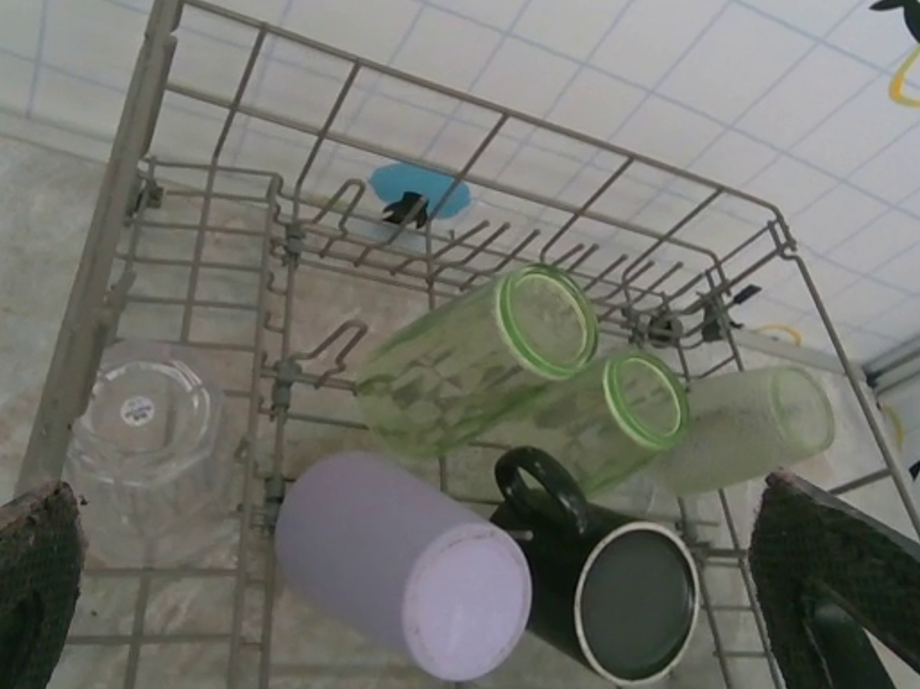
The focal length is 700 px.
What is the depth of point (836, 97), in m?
0.532
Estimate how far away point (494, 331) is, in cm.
34.5
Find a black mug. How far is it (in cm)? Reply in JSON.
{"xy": [613, 575], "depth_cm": 35.0}
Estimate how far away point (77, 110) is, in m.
0.525
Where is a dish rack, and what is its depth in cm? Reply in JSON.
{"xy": [238, 231], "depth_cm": 52.2}
